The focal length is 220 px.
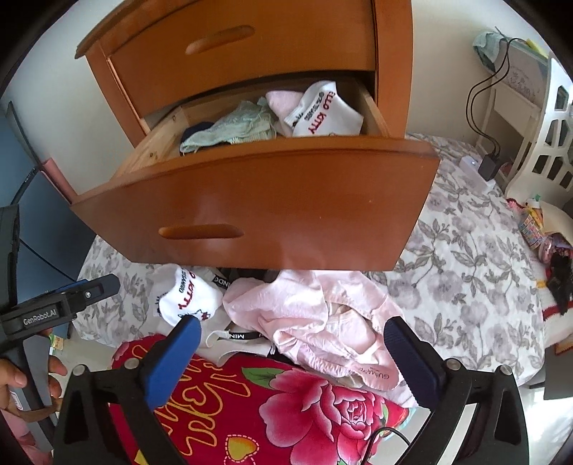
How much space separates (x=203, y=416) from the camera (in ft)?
0.42

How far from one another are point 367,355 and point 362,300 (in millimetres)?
72

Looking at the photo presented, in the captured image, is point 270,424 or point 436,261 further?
point 436,261

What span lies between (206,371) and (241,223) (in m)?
0.14

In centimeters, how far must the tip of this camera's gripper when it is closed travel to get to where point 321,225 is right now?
7.2

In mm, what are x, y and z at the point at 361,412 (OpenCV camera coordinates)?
(67, 151, 158)

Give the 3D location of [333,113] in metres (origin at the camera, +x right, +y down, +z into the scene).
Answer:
(0.056, -0.178, 0.239)

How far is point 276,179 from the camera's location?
0.431 feet

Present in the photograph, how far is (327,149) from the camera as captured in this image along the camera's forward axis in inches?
4.28

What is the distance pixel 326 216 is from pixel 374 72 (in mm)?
221

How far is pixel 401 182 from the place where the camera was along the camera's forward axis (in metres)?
0.12

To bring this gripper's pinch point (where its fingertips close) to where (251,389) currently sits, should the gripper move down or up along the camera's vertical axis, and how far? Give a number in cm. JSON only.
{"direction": "down", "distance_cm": 8.2}

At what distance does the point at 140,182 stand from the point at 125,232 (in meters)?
0.11

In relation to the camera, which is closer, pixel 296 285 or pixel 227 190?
pixel 227 190

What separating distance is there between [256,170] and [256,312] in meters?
0.15

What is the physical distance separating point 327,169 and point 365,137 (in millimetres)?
30

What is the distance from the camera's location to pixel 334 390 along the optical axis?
173 millimetres

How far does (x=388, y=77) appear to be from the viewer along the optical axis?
0.19m

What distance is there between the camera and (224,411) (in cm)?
13.5

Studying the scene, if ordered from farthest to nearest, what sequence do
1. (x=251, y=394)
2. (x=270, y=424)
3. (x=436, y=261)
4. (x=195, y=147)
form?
(x=436, y=261) → (x=195, y=147) → (x=251, y=394) → (x=270, y=424)

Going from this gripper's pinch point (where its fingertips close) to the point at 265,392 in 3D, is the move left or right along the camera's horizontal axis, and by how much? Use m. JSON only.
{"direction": "left", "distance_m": 0.022}

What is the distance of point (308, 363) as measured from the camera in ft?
0.79

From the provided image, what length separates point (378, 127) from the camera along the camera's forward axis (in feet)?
0.57

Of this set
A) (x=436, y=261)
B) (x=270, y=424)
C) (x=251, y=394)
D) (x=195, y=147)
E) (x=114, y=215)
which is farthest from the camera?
(x=436, y=261)

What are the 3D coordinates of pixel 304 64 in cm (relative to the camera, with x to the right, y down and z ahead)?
(1.9, -23.3, 19.9)

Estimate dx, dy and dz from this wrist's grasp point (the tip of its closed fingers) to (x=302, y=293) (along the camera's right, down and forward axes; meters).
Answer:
(0.011, 0.006, 0.096)

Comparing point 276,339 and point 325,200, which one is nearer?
point 325,200
